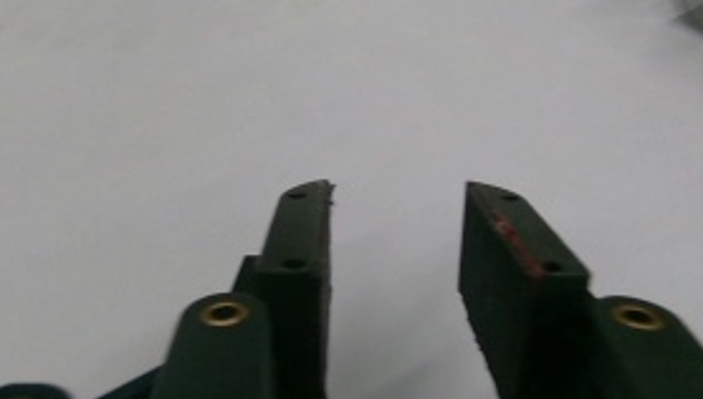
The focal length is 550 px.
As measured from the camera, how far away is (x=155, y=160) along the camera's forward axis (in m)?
0.18

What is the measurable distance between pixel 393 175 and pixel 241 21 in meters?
0.11

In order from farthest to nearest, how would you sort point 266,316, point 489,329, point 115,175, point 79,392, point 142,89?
1. point 142,89
2. point 115,175
3. point 79,392
4. point 489,329
5. point 266,316

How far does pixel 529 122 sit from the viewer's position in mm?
185

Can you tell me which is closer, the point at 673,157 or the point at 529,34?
the point at 673,157

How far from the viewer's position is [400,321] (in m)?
0.14

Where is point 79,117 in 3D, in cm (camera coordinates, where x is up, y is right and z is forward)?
(2.9, -9.6, 19.1)

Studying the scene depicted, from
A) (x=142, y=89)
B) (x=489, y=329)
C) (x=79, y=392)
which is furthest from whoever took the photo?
(x=142, y=89)

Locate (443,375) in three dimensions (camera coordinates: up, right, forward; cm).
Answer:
(-4.1, 2.2, 13.0)

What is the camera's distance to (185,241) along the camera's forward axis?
0.16m

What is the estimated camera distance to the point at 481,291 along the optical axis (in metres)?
0.09

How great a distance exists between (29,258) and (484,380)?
12.7 cm

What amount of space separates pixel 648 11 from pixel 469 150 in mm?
117

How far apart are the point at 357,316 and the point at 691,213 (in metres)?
0.10

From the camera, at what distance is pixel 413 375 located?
0.426 ft

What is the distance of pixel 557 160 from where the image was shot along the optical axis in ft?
0.57

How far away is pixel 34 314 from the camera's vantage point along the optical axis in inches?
5.57

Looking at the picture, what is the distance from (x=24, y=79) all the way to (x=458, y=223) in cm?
17.2

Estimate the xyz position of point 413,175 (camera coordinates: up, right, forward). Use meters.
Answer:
(0.007, 0.019, 0.171)

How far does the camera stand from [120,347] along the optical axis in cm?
13.5

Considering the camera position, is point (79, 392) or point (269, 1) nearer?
point (79, 392)

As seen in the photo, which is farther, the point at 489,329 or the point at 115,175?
the point at 115,175

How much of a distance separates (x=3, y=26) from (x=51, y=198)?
11.2 centimetres
